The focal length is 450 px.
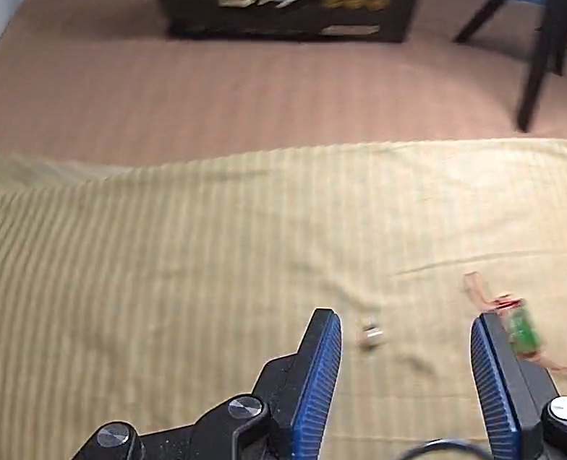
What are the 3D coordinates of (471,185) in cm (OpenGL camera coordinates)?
(12.8, 3.1, -28.7)

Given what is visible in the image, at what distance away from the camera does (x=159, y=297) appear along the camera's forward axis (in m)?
0.248

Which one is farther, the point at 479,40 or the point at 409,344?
the point at 479,40

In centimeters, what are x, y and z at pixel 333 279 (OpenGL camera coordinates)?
(2.8, -2.8, -25.3)

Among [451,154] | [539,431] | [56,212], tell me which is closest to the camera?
[539,431]

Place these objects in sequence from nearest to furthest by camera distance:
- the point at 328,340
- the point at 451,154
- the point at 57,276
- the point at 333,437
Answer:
the point at 328,340
the point at 333,437
the point at 57,276
the point at 451,154

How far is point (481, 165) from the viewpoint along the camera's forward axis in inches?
11.64

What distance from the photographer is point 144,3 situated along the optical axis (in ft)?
1.402

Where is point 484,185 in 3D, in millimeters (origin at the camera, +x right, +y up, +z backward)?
(139, 31, -286)

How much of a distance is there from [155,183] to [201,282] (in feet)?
0.262

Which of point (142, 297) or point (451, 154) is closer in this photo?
point (142, 297)

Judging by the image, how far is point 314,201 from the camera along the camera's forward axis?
282mm

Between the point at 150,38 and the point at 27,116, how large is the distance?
13.9 cm

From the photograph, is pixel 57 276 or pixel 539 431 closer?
pixel 539 431

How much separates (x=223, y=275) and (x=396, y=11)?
274mm

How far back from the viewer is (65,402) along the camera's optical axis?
0.701 ft

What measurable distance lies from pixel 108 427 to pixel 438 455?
0.177 metres

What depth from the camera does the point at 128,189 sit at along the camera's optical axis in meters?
0.287

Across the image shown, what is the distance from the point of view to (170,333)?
23.7 centimetres

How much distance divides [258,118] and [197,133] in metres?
0.048

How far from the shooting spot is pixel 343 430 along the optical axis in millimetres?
207

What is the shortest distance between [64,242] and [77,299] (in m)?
0.042

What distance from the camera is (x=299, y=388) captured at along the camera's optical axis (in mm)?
88
